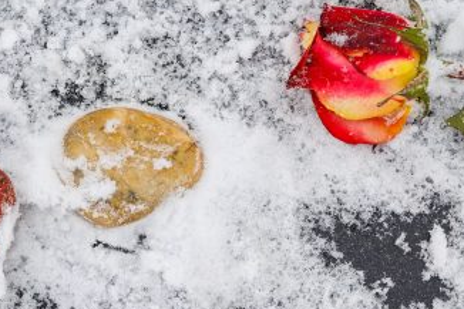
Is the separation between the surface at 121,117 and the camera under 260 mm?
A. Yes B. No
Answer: B
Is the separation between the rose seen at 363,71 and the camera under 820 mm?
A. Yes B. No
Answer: A
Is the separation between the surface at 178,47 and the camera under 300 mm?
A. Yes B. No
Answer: B
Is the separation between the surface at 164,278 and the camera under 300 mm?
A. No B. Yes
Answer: A
